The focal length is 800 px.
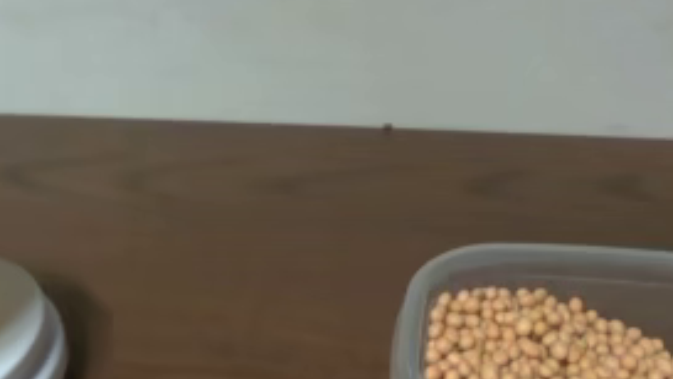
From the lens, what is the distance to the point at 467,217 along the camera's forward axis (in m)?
0.504

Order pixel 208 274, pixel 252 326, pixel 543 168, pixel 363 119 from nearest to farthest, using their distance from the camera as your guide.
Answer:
pixel 252 326, pixel 208 274, pixel 543 168, pixel 363 119

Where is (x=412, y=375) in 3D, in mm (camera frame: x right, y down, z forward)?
(25, 62, 263)

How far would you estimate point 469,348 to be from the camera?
28.8 cm

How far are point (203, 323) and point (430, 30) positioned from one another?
0.952ft

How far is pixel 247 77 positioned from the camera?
625 millimetres

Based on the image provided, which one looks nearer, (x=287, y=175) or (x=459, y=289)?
(x=459, y=289)

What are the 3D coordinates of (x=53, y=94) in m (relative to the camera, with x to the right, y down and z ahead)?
(-0.230, -0.076, 0.657)

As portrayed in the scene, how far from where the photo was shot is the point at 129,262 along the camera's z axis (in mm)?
464

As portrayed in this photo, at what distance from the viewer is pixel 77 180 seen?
0.562 meters

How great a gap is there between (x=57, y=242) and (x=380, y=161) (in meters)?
0.227

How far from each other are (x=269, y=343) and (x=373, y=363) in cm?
5.4

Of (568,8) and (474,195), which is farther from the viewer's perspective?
(568,8)

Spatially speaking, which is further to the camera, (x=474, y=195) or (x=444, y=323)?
(x=474, y=195)

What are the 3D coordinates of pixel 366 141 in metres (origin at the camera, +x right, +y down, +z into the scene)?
(0.022, -0.035, 0.608)

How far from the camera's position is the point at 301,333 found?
1.313ft

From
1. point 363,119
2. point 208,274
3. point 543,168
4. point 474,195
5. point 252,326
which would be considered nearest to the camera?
point 252,326

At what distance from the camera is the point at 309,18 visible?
59.8 centimetres

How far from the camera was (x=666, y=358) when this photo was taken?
0.304 meters

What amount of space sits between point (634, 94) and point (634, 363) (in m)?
0.336

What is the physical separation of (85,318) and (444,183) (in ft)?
0.833

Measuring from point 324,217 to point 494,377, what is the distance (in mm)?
246

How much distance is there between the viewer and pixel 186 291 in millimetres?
437
